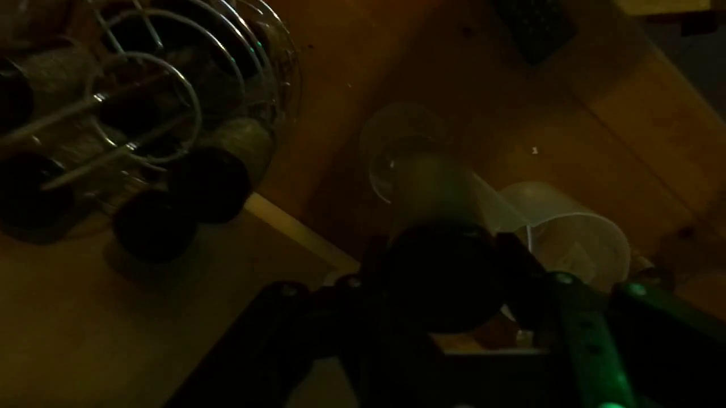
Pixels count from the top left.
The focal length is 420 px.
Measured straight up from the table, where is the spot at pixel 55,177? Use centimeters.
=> About 21.8 centimetres
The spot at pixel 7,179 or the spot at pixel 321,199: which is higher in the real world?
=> The spot at pixel 7,179
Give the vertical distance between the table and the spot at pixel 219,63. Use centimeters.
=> About 12.5 centimetres
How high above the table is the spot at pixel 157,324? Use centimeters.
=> About 22.5 centimetres
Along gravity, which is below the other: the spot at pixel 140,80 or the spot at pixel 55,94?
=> The spot at pixel 140,80
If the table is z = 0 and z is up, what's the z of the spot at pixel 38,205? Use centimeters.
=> About 22.3 centimetres
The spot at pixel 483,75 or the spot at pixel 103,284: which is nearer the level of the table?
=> The spot at pixel 483,75
